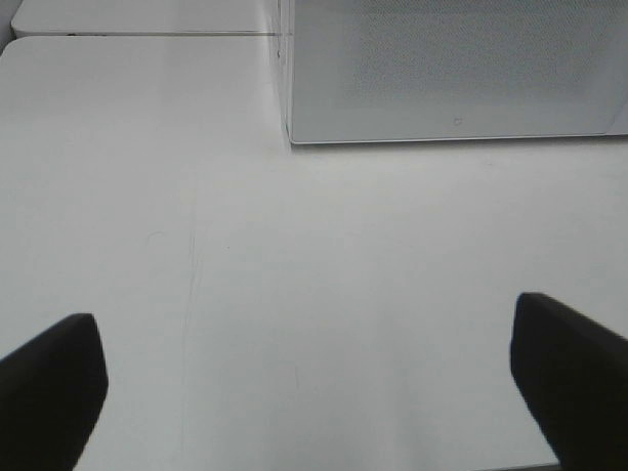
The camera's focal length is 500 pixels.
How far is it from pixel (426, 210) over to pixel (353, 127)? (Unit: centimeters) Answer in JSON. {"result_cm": 11.1}
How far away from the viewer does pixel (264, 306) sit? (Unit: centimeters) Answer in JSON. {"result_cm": 41.7}
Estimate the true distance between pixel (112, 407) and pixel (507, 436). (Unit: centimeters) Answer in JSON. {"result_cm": 27.7}
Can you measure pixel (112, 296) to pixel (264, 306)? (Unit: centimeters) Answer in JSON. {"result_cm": 12.4}
